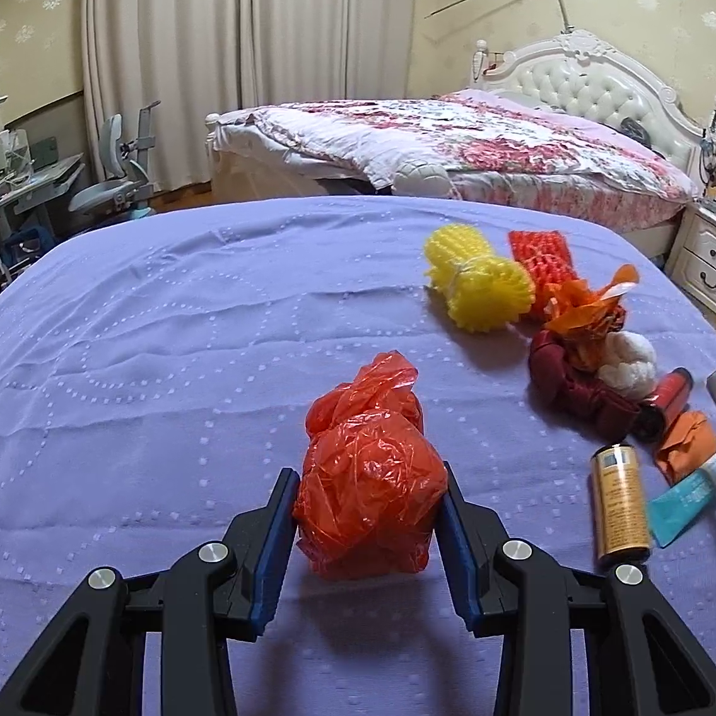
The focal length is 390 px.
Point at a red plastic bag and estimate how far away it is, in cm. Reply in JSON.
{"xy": [374, 477], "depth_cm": 9.4}
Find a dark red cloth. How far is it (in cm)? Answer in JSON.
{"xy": [563, 387], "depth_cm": 17.2}
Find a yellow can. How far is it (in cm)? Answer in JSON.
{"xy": [619, 500], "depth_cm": 12.6}
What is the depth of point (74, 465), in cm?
15.1
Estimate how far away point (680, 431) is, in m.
0.156
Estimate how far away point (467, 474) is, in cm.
15.9
